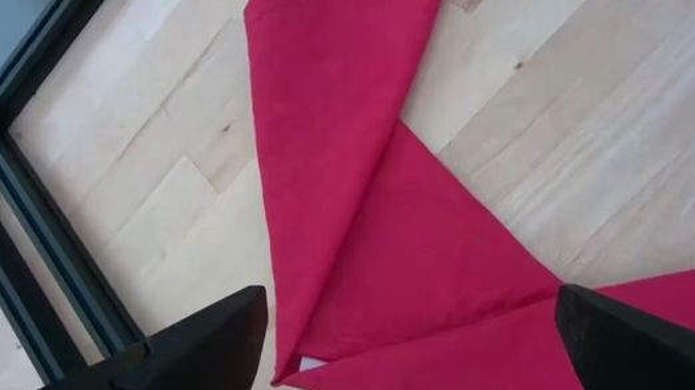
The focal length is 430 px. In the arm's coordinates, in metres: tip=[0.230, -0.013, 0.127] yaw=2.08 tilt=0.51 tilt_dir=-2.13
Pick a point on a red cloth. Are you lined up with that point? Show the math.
Red cloth: at (416, 290)
Going straight down, the gripper lands at: (461, 289)
Gap right in the image ≈ -0.026 m
Gap up in the image ≈ 0.000 m
Image right, in the arm's axes = (cos(yaw), sin(yaw)) = (cos(2.08), sin(2.08)) = (-0.487, 0.873)
Image up, in the arm's axes = (-sin(yaw), cos(yaw)) = (-0.873, -0.487)
Move = gap right × image right + gap up × image up = -0.026 × (-0.487, 0.873) + 0.000 × (-0.873, -0.487) = (0.013, -0.023) m
Goal = tip + move = (0.230, -0.013) + (0.013, -0.023) = (0.243, -0.036) m
Distance to move = √(0.013² + (-0.023)²) = 0.026 m
Lined up (within 0.02 m)? 0.026 ≥ 0.02, so no
